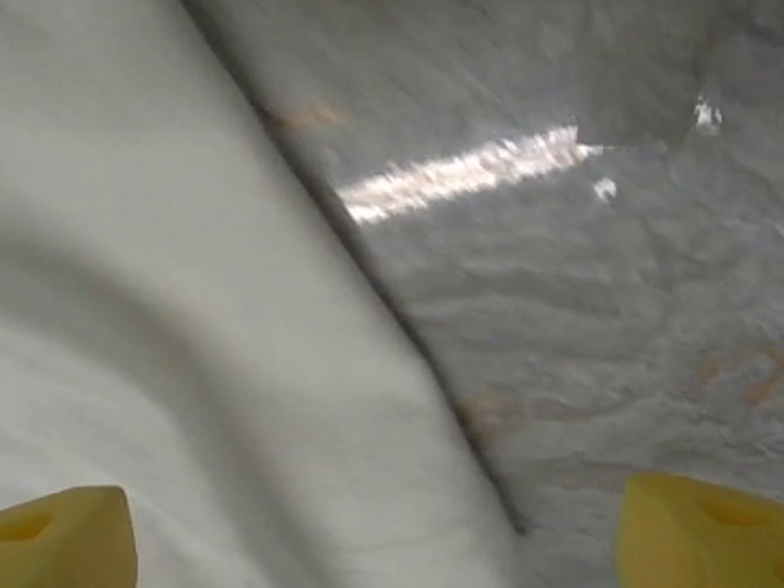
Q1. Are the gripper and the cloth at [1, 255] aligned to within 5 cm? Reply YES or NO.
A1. NO

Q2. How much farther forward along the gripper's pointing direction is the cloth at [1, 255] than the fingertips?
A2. 73 mm

